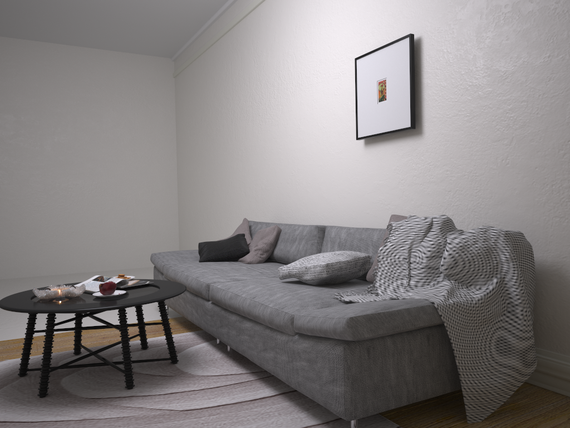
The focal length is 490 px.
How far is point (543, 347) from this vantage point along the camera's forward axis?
2360 millimetres

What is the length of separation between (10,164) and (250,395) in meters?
5.86

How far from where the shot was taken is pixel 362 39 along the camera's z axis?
11.5ft

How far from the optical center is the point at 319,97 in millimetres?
4027

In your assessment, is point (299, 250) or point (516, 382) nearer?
point (516, 382)

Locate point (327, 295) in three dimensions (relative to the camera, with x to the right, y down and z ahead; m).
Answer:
(0.11, 0.39, 2.37)

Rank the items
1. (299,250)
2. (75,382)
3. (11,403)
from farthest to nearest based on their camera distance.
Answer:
(299,250) → (75,382) → (11,403)

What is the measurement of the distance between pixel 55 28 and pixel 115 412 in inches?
226

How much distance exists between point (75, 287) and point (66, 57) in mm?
5410

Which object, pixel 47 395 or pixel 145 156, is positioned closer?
pixel 47 395

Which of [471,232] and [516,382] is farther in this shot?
[471,232]

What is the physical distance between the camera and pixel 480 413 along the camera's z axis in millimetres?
2002

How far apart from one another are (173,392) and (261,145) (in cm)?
307

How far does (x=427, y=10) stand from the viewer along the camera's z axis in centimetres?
296

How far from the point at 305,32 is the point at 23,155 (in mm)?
4603

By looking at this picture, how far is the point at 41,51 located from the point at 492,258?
6.83m

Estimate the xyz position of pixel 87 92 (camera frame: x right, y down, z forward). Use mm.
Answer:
(-3110, -1750, 7064)

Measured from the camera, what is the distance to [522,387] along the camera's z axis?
2.36 m

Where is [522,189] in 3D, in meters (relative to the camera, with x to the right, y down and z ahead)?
(1.07, -0.12, 2.43)

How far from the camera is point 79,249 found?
7029 millimetres

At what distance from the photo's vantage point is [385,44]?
3191 mm

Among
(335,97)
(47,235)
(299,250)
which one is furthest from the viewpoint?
(47,235)

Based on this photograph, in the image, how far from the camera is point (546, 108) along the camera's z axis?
90.8 inches
